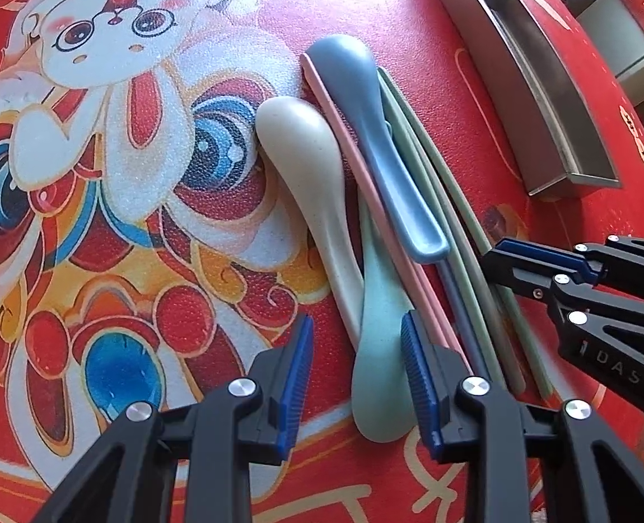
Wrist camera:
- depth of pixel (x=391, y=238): 145 mm
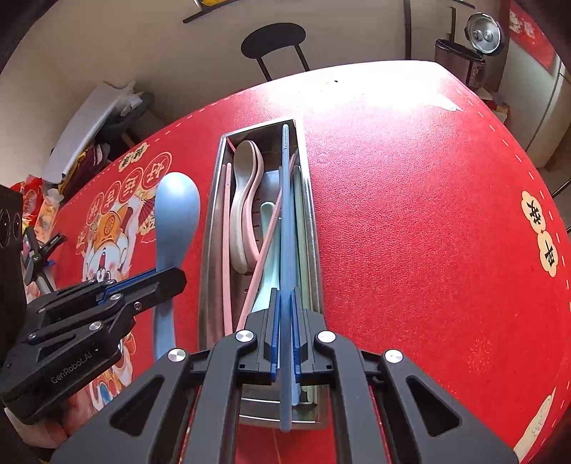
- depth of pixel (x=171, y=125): 384 mm
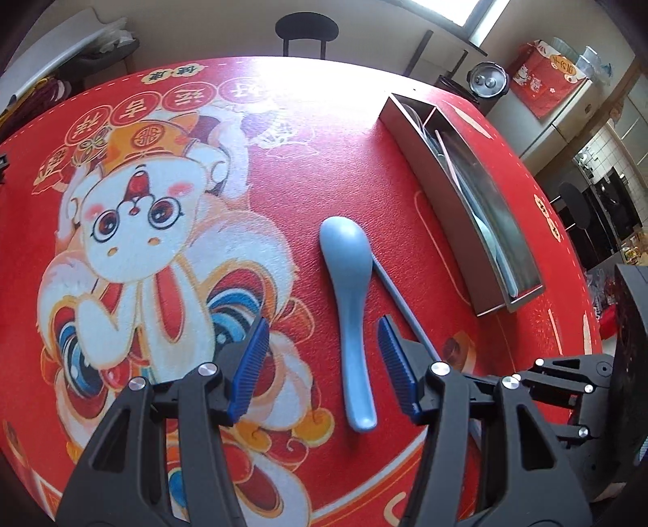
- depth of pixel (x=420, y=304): 181 mm
